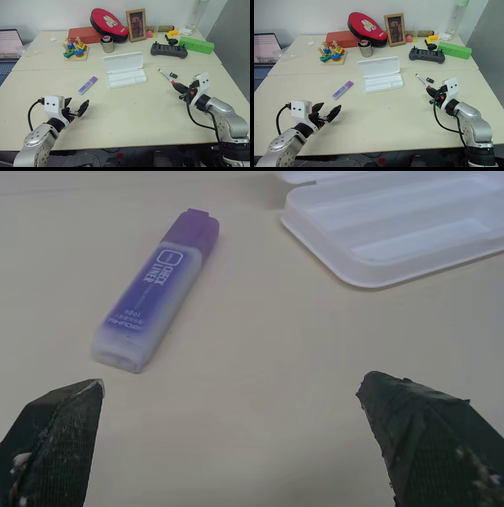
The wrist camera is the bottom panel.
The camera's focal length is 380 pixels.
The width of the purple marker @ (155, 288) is 2.5 cm.
